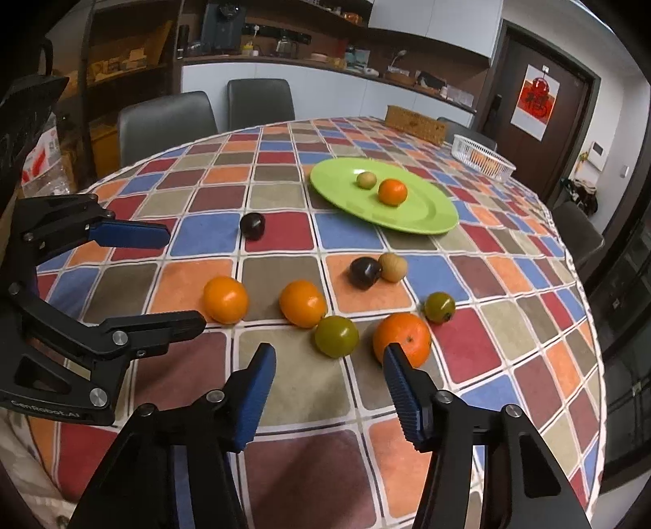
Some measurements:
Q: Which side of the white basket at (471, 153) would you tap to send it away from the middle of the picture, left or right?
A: left
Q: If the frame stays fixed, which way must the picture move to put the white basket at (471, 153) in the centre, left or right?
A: left
